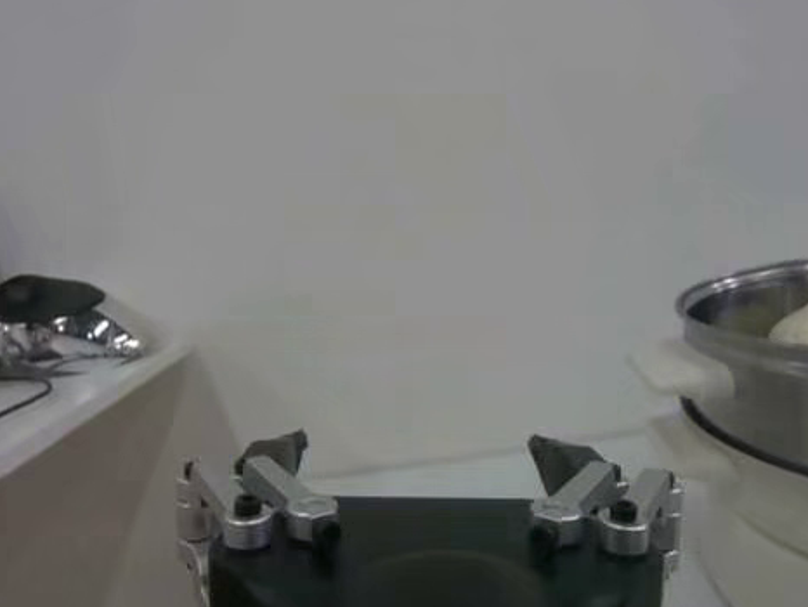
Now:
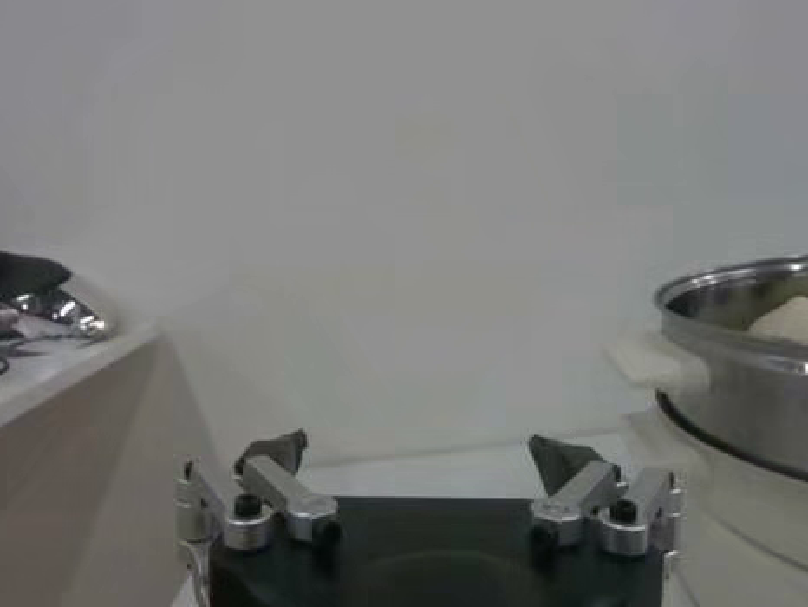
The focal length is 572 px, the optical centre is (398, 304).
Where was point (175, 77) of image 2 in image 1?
[199, 101]
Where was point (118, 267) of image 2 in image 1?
[149, 287]
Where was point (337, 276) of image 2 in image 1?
[360, 289]
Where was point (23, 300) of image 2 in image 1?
[60, 323]
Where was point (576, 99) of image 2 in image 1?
[590, 107]
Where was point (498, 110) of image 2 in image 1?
[514, 121]
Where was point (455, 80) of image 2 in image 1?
[470, 93]
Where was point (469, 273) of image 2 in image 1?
[489, 281]
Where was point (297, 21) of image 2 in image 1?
[314, 43]
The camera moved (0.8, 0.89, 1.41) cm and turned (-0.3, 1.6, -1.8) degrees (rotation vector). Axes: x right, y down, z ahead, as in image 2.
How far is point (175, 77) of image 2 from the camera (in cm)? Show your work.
Same point in image 1: (199, 101)
Lens distortion: small
With the camera's turn undone = (199, 101) rotated by (0.3, -1.6, 1.8) degrees = (187, 89)
Shift in x = 187 − 175 = 12 px
Pixels from centre = 187 − 398 = -211 px
Depth = (focal length × move right − pixels from centre × move ahead) / shift = (572 × 0.8 − (-211) × 1.41) / 12 = (457.6 − (-297.51)) / 12 = 755.11 / 12 = 62.9 cm
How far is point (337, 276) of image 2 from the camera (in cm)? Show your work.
Same point in image 1: (360, 289)
Lens distortion: small
With the camera's turn undone = (360, 289) rotated by (0.3, -1.6, 1.8) degrees = (344, 285)
Shift in y = 285 − 276 = 9 px, too small to triangulate
Estimated depth ≈ 67.8 cm
